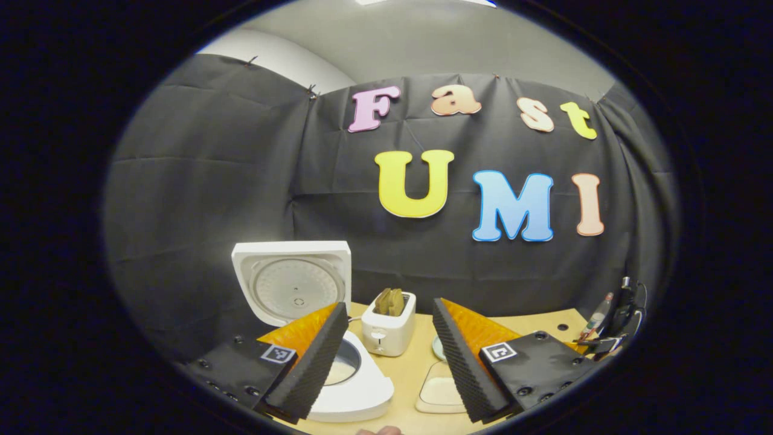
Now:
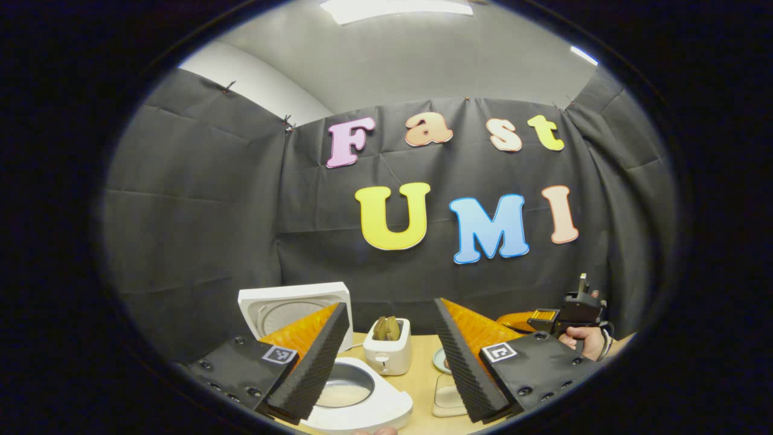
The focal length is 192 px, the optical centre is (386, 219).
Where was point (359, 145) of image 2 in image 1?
[382, 111]
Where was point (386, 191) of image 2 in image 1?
[408, 156]
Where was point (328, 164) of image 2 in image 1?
[350, 129]
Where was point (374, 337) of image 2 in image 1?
[375, 310]
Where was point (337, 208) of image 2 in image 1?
[355, 170]
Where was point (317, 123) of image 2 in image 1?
[341, 91]
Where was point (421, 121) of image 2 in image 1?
[449, 92]
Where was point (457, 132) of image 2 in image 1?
[486, 106]
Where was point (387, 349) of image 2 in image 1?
[386, 325]
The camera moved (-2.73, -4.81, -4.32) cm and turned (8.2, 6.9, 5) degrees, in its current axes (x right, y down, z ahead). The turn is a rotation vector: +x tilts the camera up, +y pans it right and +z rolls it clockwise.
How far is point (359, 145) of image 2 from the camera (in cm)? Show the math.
In image 1: (382, 111)
Lens distortion: too large to triangulate
Estimated depth ≈ 103.6 cm
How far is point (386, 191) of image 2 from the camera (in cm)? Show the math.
In image 1: (408, 156)
Lens distortion: too large to triangulate
Estimated depth ≈ 94.2 cm
